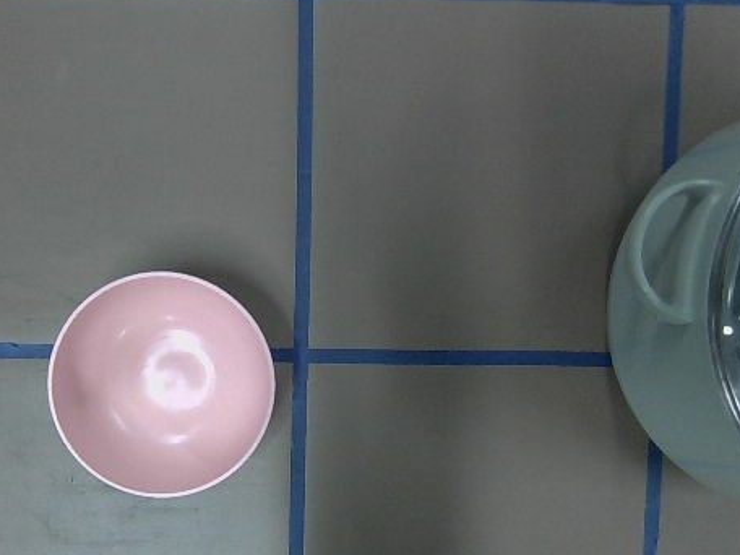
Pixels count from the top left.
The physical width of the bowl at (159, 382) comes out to 5 in.
